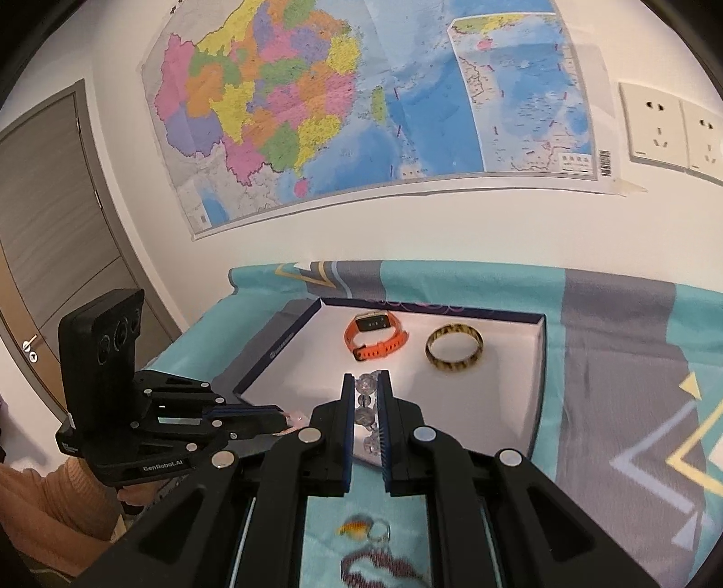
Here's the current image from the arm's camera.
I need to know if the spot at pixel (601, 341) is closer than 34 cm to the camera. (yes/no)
Yes.
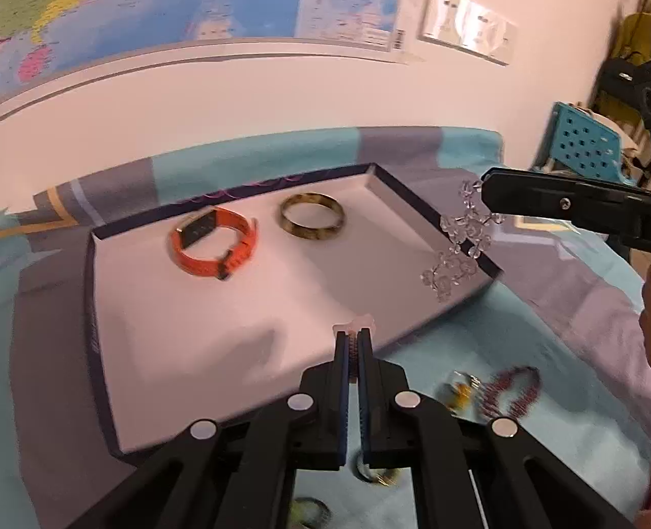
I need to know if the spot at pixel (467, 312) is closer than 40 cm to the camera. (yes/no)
Yes.
